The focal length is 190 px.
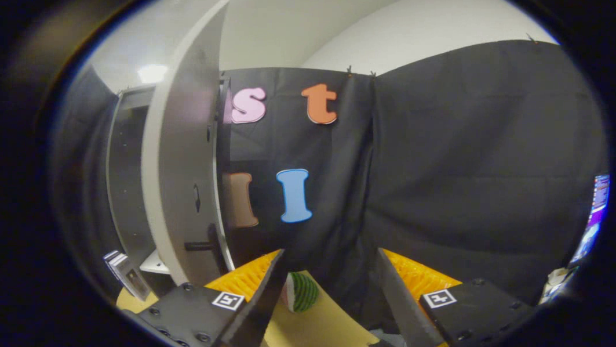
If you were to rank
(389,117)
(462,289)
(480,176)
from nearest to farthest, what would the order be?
(462,289)
(480,176)
(389,117)

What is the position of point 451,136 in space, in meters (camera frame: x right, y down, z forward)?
(0.456, -0.143, 0.474)

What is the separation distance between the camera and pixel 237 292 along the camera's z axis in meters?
0.080

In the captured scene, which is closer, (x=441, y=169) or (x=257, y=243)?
(x=441, y=169)

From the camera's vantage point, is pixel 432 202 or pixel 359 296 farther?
pixel 359 296

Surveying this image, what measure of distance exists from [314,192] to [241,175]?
1.107 ft

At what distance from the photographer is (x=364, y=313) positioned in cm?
84.5

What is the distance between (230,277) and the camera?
98 millimetres

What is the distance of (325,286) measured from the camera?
2.890 feet

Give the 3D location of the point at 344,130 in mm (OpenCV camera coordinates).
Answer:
(161, -222, 828)

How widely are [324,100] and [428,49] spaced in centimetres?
59.2

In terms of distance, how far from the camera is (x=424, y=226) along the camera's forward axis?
0.557 m

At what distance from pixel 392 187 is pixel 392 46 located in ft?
2.887

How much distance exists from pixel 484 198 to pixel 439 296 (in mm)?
542

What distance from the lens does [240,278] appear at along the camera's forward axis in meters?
0.097

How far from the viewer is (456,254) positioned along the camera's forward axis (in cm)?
42.5

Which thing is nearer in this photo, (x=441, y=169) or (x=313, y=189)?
(x=441, y=169)

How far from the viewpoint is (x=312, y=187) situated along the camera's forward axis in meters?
0.842

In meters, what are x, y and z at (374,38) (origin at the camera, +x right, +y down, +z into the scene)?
(0.373, -0.999, 0.859)

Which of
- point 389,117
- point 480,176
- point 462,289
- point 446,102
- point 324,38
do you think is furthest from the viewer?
point 324,38

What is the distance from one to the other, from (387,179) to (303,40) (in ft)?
5.421

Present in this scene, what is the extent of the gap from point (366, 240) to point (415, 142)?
56.8cm

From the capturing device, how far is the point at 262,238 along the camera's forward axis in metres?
0.833
